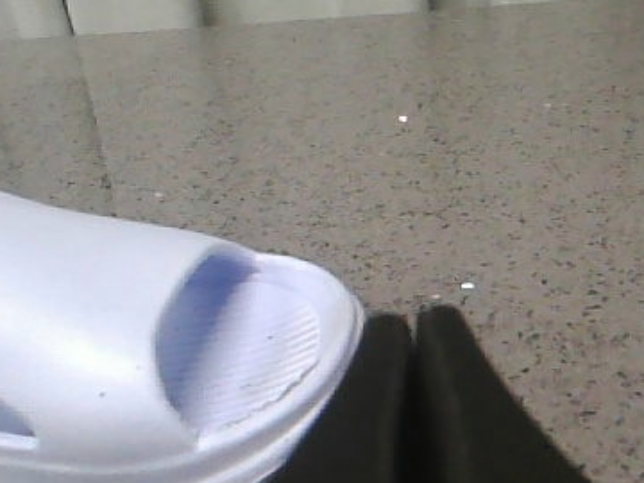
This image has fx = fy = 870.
camera-to-slipper at x=52, y=367 distance	21 cm
